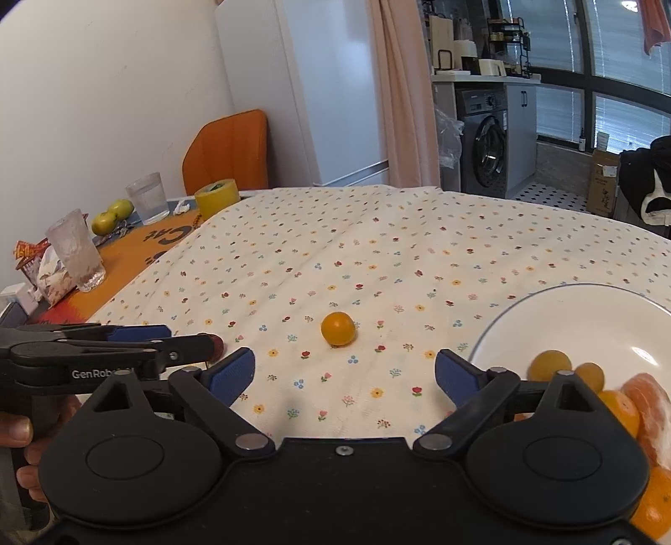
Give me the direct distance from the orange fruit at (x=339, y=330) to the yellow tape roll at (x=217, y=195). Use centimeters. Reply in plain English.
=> The estimated distance from the yellow tape roll at (x=217, y=195) to the orange fruit at (x=339, y=330) is 38.7 centimeters.
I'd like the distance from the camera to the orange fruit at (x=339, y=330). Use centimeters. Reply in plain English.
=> The orange fruit at (x=339, y=330) sits 22.5 centimeters from the camera.
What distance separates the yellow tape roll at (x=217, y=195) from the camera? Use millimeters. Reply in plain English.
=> The camera sees the yellow tape roll at (x=217, y=195) at a depth of 493 millimeters.
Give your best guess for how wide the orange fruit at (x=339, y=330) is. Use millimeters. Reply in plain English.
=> The width across the orange fruit at (x=339, y=330) works out to 25 millimeters.
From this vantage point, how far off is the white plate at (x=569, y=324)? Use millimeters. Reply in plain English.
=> From where the picture was taken, the white plate at (x=569, y=324) is about 174 millimeters away.
